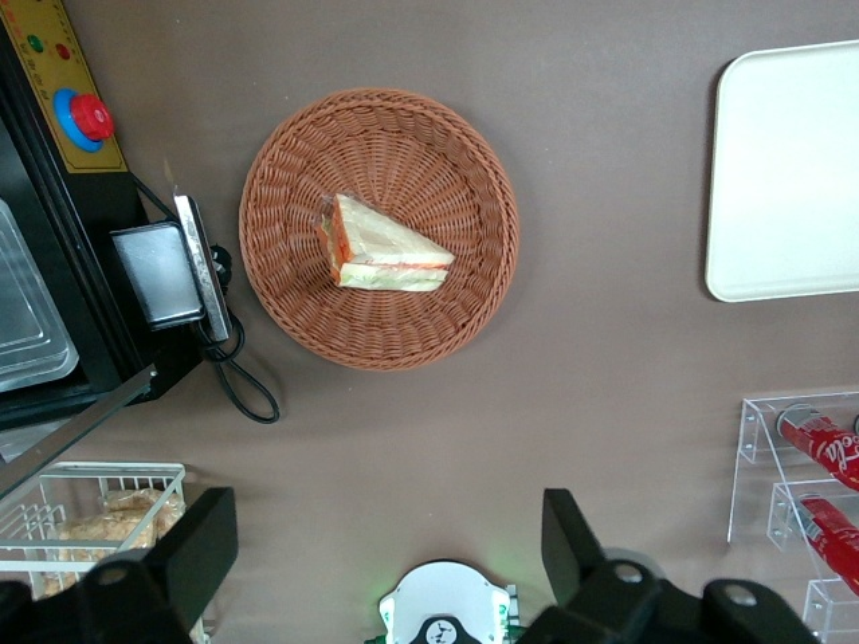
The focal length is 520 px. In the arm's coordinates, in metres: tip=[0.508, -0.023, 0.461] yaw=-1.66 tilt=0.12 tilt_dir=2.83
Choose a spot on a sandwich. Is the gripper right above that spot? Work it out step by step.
Sandwich: pixel (391, 247)
Spot straight below the gripper: (429, 271)
Error right in the picture ≈ -0.036 m
Error up in the picture ≈ 0.030 m
Picture right, in the arm's axes = (cos(yaw), sin(yaw)) = (cos(-1.66), sin(-1.66)) = (-0.089, -0.996)
Picture up, in the arm's axes = (-sin(yaw), cos(yaw)) = (0.996, -0.089)
Move = error right * picture right + error up * picture up = -0.036 * (-0.089, -0.996) + 0.030 * (0.996, -0.089) = (0.033, 0.033) m
New position = tip + move = (0.508, -0.023) + (0.033, 0.033) = (0.541, 0.010) m
Distance to move = sqrt(0.033^2 + 0.033^2) = 0.047 m
Lined up (within 0.02 m)? 0.047 >= 0.02, so no
